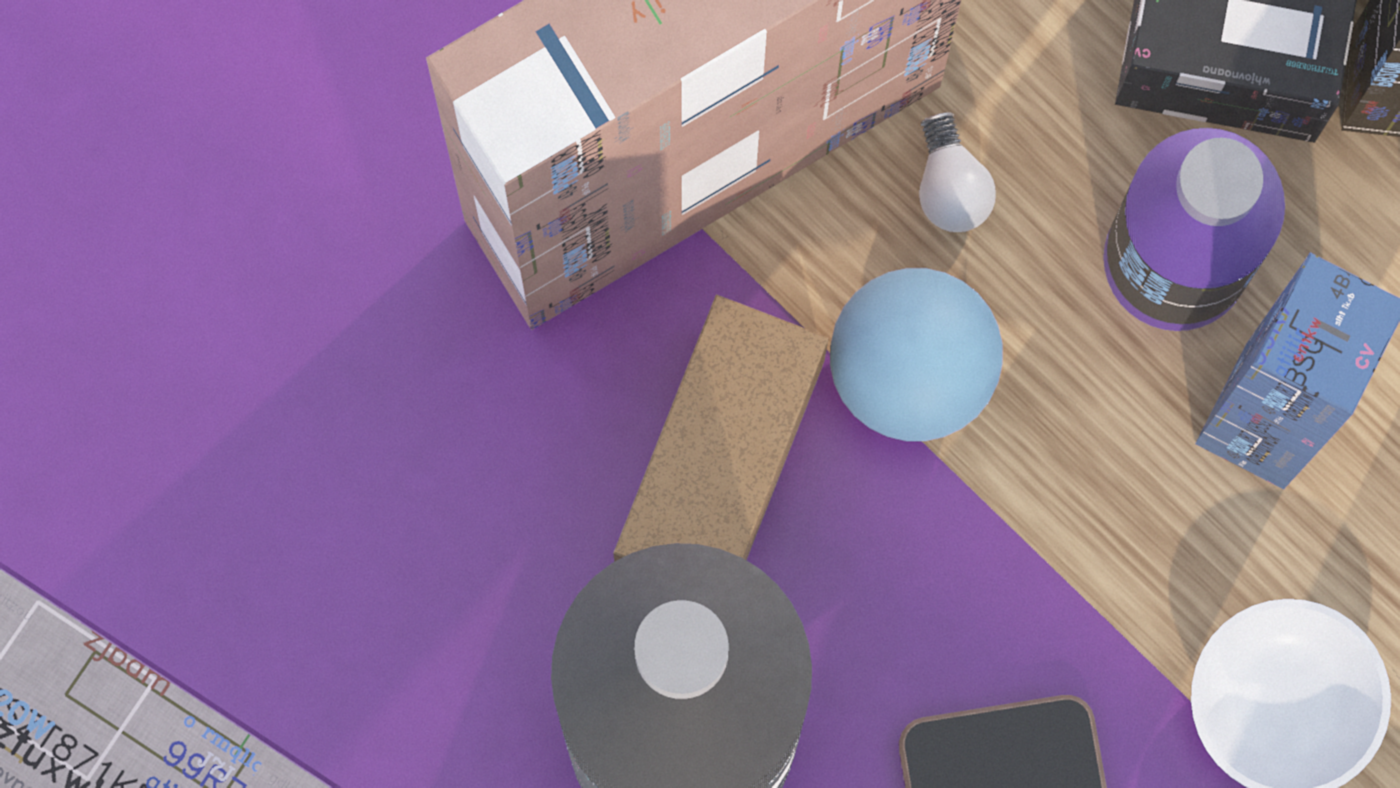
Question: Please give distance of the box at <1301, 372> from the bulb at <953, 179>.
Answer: 0.7ft

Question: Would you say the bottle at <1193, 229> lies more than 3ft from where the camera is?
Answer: yes

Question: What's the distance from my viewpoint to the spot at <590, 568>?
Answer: 5.8ft

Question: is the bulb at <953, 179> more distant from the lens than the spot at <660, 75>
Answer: yes

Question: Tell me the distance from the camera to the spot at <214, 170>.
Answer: 5.8ft

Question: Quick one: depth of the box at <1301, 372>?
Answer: 5.2ft

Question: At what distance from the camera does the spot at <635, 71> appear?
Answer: 5.0ft

